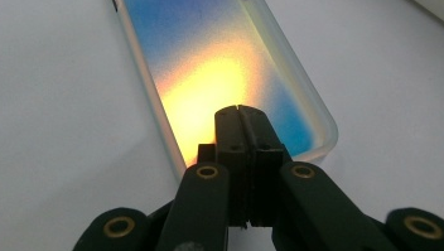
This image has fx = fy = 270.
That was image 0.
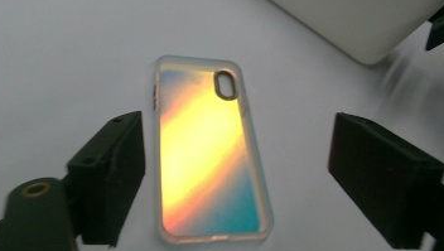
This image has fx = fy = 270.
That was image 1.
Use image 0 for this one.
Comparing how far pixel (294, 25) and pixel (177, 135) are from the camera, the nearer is pixel (177, 135).
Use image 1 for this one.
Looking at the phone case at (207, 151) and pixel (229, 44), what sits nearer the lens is the phone case at (207, 151).
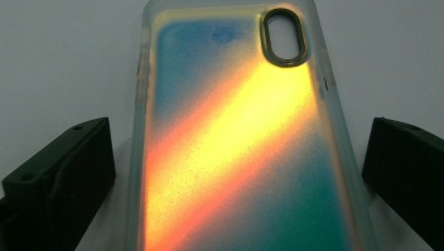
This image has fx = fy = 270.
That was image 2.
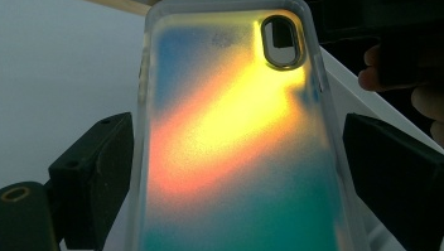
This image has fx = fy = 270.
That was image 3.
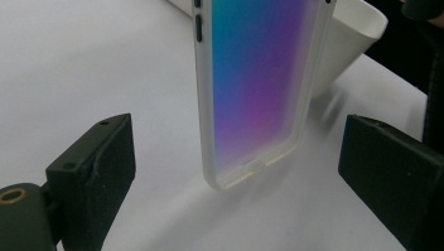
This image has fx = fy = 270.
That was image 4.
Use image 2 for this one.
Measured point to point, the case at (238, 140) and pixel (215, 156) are 11 mm apart.
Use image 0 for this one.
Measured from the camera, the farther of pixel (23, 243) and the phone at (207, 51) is the phone at (207, 51).
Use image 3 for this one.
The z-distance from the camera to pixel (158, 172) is 80 mm.
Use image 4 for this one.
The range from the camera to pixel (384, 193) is 86 mm.
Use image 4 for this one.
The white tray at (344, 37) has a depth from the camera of 258 mm.
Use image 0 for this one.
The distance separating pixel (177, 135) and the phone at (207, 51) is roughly 48 mm.
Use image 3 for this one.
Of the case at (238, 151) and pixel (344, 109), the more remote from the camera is pixel (344, 109).
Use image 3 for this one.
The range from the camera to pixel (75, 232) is 68 mm.
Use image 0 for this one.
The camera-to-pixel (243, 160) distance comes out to 79 mm.
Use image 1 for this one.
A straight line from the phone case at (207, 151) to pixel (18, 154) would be 120 mm long.
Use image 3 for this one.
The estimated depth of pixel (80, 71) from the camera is 226 mm.
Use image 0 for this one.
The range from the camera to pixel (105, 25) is 125 mm.
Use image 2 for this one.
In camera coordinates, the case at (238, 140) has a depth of 102 mm.
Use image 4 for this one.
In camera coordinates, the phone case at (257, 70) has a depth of 128 mm.
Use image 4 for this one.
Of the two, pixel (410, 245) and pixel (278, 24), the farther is pixel (278, 24).
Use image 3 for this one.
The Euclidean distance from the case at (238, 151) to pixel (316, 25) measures 111 mm.
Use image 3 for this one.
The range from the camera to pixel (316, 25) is 159 mm.
